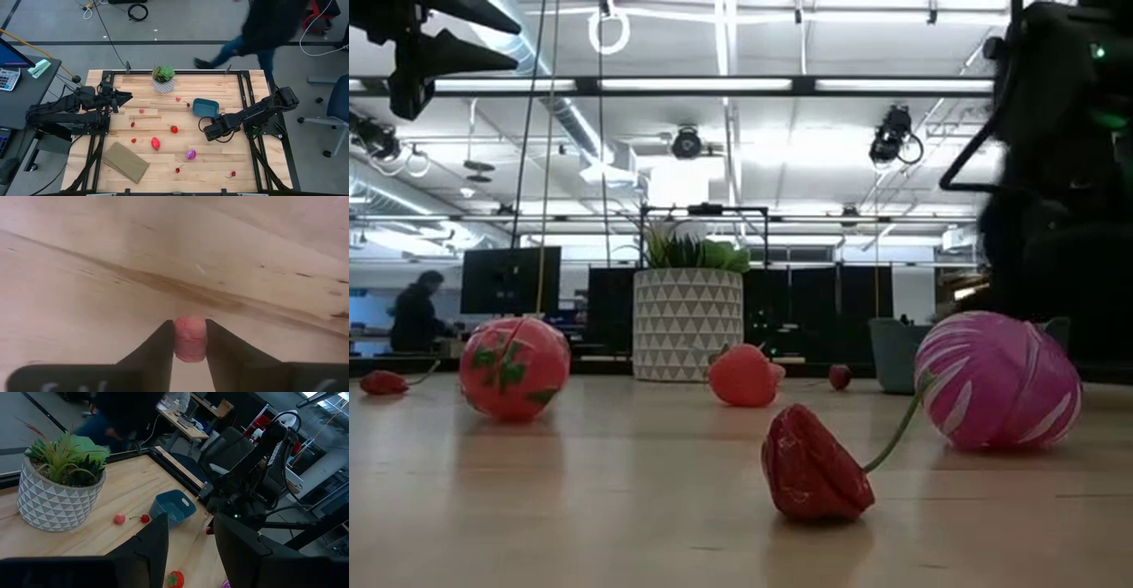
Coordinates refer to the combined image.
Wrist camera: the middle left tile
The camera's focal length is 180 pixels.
Operator: what's the in-plane offset to the small pink-red fruit @ (189, 342) from the tool tip's line
Answer in mm.
Robot: Left 2 millimetres / down 1 millimetre.
Operator: How far back from the lens is the small pink-red fruit @ (189, 342)?
Options: 95 millimetres | 59 millimetres
Robot: 95 millimetres
